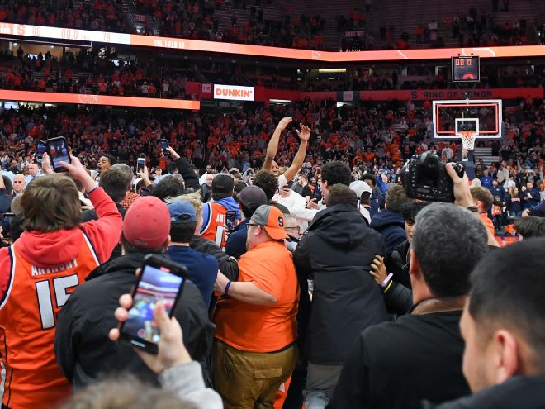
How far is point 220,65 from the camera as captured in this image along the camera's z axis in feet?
112

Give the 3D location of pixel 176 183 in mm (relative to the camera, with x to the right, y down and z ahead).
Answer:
(-812, -181, 5078)

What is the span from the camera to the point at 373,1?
3750 centimetres

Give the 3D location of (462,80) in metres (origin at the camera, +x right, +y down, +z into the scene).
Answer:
(7.57, -4.95, 24.03)

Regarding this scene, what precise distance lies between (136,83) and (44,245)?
91.4 ft

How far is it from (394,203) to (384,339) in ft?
8.64

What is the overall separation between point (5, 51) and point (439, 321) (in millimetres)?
30568

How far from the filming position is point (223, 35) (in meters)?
31.9

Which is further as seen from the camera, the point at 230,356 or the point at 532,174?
the point at 532,174

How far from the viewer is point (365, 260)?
3.75 meters

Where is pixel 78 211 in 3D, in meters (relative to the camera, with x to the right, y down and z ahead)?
(-0.97, 0.04, 3.01)

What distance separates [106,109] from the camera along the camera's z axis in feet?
100

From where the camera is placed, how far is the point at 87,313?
94.1 inches

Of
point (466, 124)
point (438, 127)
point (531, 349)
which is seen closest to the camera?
point (531, 349)

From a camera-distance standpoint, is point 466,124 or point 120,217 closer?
point 120,217

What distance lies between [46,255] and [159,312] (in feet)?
4.61

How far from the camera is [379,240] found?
12.7 ft

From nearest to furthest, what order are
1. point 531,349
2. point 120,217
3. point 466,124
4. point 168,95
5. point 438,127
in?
point 531,349 < point 120,217 < point 466,124 < point 438,127 < point 168,95

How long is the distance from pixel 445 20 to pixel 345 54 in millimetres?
6768

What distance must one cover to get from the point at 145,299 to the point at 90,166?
1525 centimetres

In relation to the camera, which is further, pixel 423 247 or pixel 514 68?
pixel 514 68

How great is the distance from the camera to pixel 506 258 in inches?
56.3

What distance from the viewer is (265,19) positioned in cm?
3600
